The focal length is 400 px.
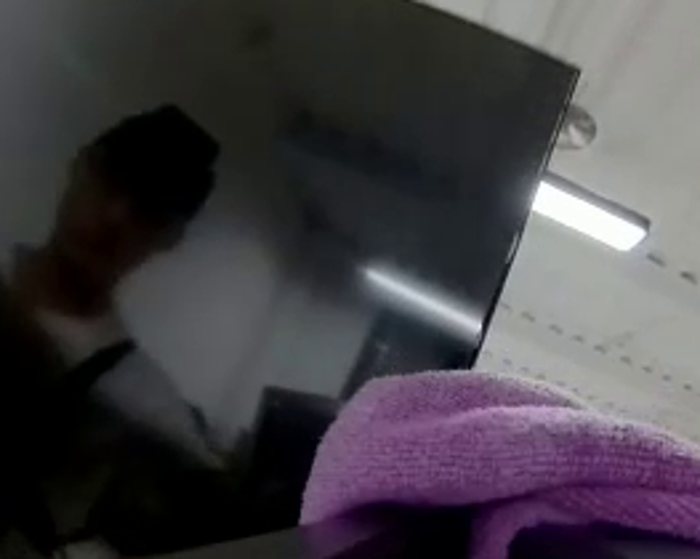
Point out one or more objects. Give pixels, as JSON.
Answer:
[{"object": "TV screen", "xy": [190, 270]}, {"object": "purple cloth", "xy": [523, 469]}]

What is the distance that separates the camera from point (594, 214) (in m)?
1.312

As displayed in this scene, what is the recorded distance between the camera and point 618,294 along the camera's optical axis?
7.343ft

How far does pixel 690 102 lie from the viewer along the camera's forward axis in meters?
1.043

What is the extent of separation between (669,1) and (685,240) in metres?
1.279

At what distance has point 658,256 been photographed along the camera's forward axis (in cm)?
180.4

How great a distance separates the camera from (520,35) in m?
1.284

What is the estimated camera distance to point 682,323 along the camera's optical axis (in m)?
2.079

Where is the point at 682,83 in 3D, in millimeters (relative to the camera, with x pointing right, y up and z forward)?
(1122, 730, 1013)

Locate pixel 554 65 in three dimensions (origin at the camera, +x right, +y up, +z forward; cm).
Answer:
(9.3, 10.7, 16.4)

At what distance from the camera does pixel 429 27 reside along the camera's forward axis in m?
0.174

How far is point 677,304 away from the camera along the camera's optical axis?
1.940m
